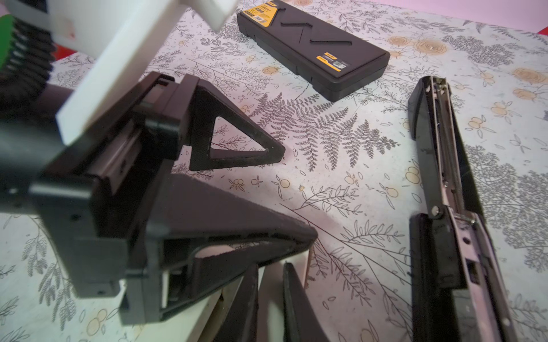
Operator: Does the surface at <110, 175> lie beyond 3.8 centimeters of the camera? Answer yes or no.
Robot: yes
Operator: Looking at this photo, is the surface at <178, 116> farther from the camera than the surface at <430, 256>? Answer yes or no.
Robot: no
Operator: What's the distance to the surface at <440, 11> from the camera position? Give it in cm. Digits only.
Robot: 34.2
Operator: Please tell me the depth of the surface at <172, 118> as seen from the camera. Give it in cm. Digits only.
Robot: 8.6
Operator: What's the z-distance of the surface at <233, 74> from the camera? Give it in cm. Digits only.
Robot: 27.2
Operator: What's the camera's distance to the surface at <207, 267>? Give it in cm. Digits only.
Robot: 9.4
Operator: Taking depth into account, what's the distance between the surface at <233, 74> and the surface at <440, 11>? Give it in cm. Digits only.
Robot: 38.9
